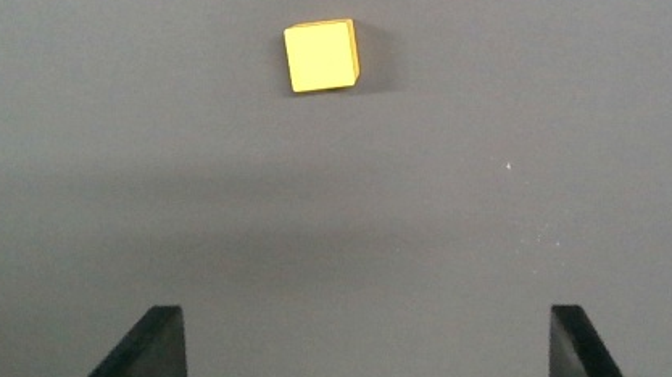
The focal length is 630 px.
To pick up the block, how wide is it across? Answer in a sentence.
My estimate is 5.3 cm.
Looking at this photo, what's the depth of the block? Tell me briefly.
Estimated at 48.4 cm.
